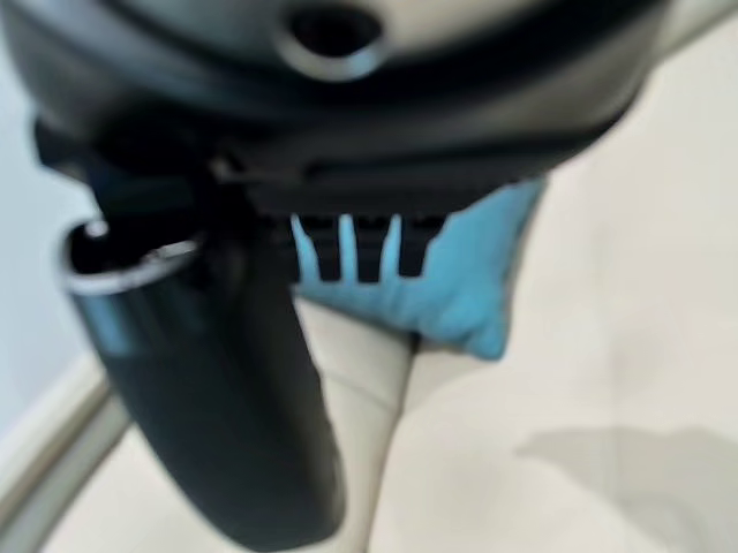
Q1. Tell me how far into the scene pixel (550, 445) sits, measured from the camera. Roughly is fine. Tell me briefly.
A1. The camera is separated from pixel (550, 445) by 33 cm.

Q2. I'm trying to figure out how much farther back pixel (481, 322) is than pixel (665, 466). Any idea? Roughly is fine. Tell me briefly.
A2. Measured from the camera, pixel (481, 322) sits behind pixel (665, 466) by 18 cm.

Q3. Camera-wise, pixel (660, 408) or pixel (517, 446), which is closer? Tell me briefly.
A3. Of the two, pixel (660, 408) and pixel (517, 446), the one nearest the camera is pixel (660, 408).

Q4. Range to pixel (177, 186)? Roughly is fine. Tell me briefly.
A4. Pixel (177, 186) sits 5 cm from the camera.

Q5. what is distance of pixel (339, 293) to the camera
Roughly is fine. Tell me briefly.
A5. From the lens, pixel (339, 293) is about 50 cm away.

